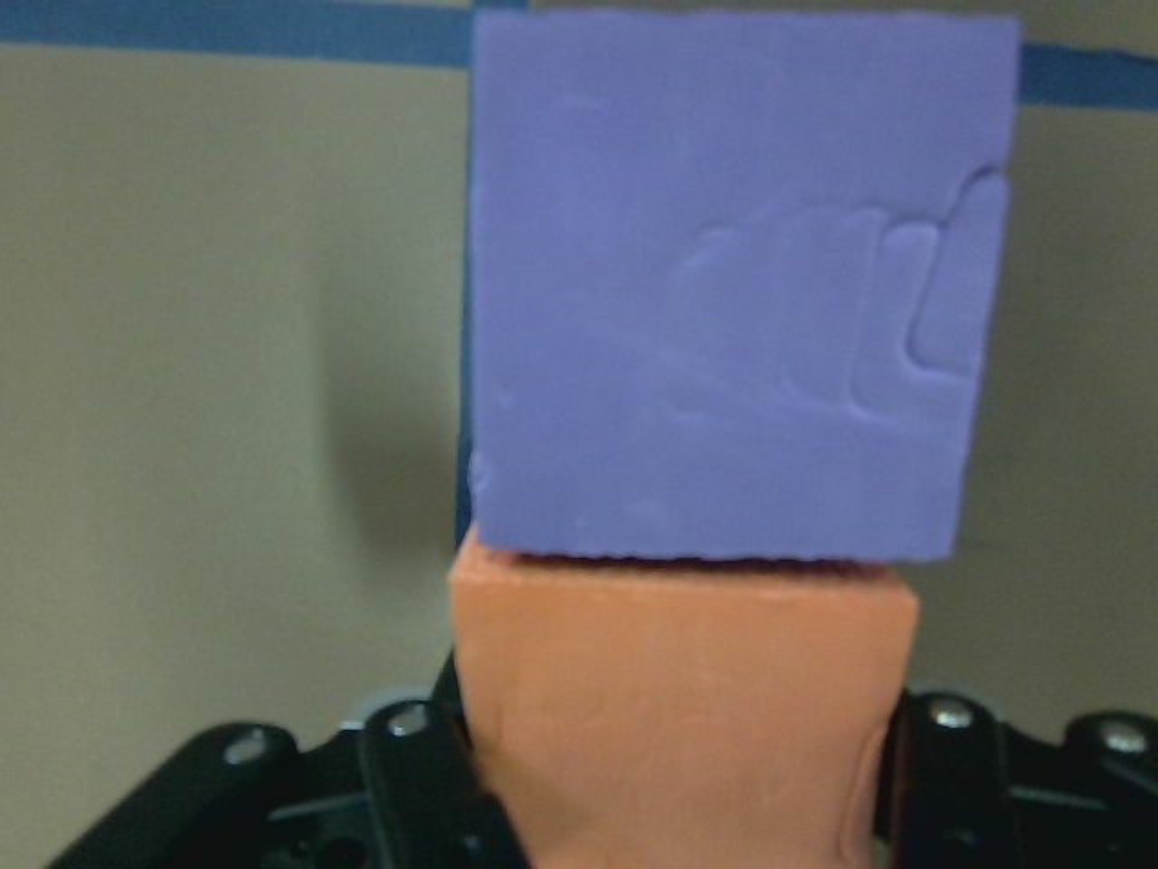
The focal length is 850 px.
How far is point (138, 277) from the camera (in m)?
0.16
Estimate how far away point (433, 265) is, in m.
0.16
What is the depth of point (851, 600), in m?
0.10
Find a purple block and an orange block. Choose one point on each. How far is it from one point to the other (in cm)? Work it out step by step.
Purple block: at (737, 216), depth ≈ 9.3 cm
Orange block: at (673, 714), depth ≈ 10.6 cm
Offset in the image plane ≈ 5.9 cm
Depth offset = 10.6 − 9.3 = 1.3 cm
Straight-line distance = √(offset in the image plane² + depth offset²) = √(5.9² + 1.3²) = 6.0 cm
